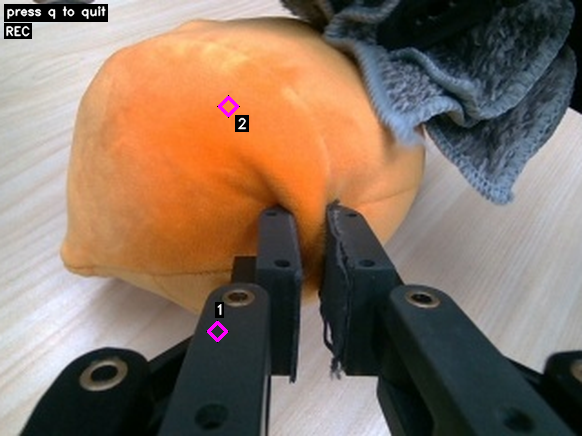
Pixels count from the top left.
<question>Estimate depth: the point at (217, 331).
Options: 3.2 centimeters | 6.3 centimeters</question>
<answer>6.3 centimeters</answer>
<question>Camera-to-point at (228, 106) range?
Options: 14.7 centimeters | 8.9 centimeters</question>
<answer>8.9 centimeters</answer>
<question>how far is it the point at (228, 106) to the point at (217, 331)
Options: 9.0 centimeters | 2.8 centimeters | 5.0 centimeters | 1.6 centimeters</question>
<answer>5.0 centimeters</answer>
